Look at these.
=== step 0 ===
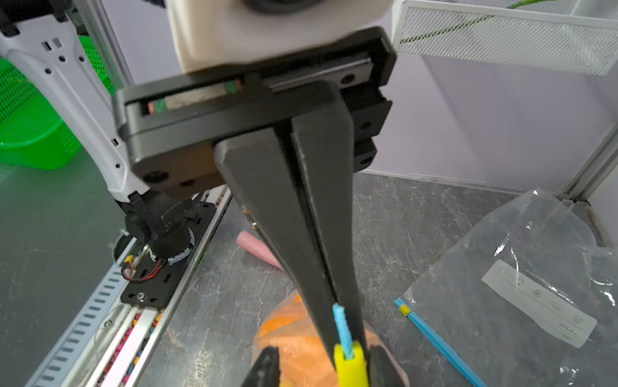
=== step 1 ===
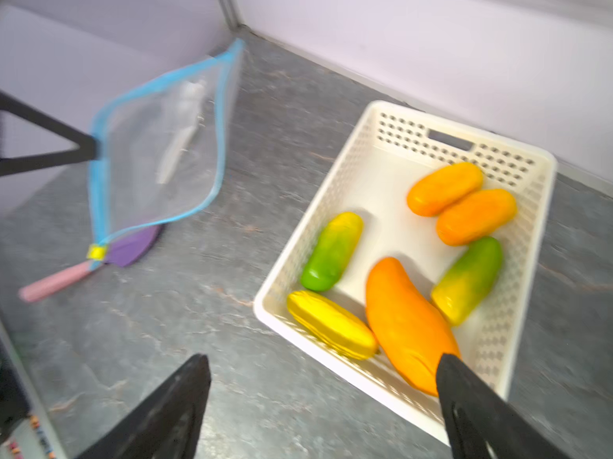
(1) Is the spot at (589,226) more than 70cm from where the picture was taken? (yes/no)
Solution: no
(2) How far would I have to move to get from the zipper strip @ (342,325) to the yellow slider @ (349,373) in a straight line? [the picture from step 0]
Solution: around 1.3cm
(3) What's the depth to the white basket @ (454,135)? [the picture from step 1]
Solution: around 36.4cm
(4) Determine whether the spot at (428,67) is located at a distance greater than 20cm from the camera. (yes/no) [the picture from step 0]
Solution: yes
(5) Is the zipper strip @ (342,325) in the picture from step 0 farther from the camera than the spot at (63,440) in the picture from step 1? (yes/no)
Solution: no
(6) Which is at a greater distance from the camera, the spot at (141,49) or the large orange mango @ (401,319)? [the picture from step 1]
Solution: the spot at (141,49)
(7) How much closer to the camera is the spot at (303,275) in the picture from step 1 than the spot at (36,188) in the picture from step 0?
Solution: 27.7cm
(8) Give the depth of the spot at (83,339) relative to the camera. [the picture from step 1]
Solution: around 40.9cm
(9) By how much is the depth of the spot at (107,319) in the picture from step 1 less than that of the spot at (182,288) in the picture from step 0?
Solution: 6.7cm
